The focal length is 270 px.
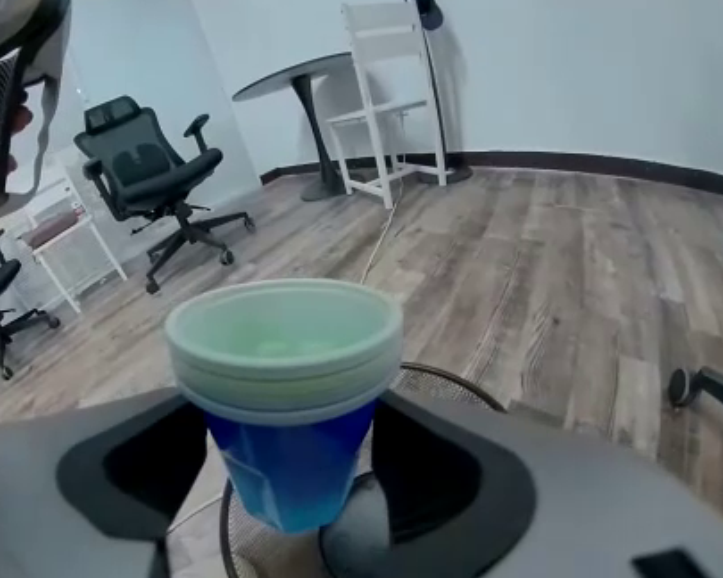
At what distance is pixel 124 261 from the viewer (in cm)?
140.6

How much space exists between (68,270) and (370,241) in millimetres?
1874

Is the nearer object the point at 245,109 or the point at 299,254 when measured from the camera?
the point at 299,254

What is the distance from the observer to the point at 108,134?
0.890m

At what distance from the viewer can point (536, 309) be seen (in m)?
0.597

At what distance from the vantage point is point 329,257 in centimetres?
91.8

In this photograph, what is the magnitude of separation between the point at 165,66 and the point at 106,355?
2.117 meters

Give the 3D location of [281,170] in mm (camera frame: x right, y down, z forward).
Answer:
(-714, -1107, 2258)

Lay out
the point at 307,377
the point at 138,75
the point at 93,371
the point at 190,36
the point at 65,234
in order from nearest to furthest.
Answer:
1. the point at 307,377
2. the point at 93,371
3. the point at 65,234
4. the point at 138,75
5. the point at 190,36

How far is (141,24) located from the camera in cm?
96.2

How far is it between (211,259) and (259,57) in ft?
5.380

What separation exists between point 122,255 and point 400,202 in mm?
1868

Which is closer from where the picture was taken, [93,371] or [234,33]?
[93,371]

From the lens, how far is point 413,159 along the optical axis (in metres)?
1.559

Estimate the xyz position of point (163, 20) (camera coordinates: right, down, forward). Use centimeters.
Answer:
(-138.3, -207.6, 107.0)

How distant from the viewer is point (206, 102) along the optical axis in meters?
1.619

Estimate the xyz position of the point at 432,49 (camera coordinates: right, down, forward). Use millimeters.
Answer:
(433, -1166, 1069)

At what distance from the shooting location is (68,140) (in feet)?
2.982

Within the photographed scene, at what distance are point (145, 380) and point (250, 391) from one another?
76.5 centimetres

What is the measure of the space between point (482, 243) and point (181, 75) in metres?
2.350

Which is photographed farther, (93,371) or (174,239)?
(174,239)

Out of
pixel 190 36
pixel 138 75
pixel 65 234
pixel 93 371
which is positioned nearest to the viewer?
pixel 93 371

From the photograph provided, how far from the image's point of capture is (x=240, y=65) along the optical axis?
5.138 feet
